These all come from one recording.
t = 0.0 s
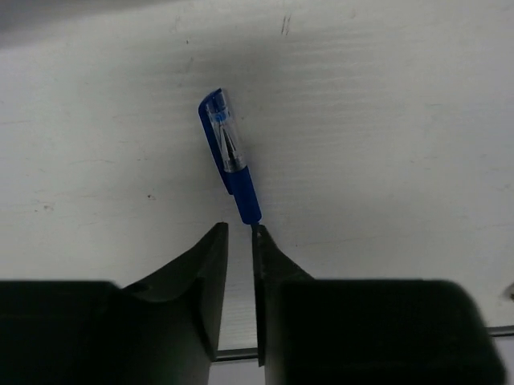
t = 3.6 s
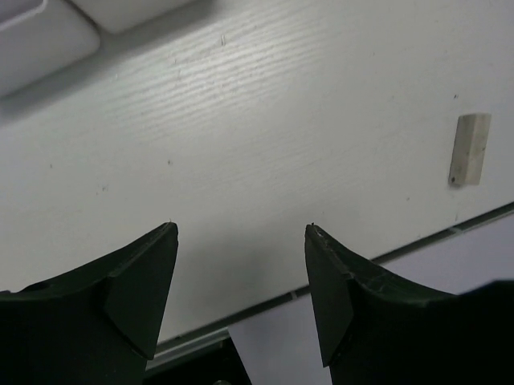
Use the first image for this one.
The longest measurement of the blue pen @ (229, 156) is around 7 cm.
